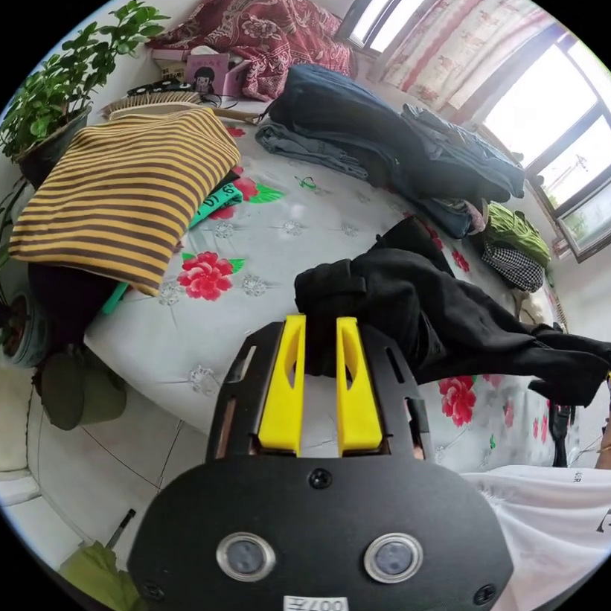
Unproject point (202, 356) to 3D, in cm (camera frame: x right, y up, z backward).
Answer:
(-12.3, -5.9, -22.7)

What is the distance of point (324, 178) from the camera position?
452mm

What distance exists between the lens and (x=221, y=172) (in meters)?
0.242

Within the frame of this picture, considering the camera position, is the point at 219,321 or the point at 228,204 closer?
the point at 219,321

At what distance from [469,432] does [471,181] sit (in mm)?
596

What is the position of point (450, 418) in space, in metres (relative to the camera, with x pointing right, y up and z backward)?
(0.262, -0.207, -0.288)

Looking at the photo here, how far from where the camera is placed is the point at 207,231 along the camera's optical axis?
0.303 meters

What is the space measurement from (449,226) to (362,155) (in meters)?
0.304

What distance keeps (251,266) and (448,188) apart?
1.694 feet

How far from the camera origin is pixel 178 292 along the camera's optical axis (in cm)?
25.0

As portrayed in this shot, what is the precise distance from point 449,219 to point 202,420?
26.62 inches

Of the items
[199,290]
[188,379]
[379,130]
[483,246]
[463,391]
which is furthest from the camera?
[483,246]

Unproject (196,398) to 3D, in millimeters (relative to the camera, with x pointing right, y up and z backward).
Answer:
(-127, -104, -209)

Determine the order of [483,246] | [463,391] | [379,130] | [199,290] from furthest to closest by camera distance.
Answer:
[483,246]
[379,130]
[463,391]
[199,290]

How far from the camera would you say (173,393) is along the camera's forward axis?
20.5 centimetres

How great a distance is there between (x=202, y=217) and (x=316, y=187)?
0.861 ft

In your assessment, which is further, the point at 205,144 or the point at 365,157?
the point at 365,157

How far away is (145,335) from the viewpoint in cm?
21.5

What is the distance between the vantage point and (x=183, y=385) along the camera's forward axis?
210mm

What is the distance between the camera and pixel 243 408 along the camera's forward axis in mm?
69

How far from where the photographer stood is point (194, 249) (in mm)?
285

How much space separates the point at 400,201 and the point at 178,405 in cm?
67.1
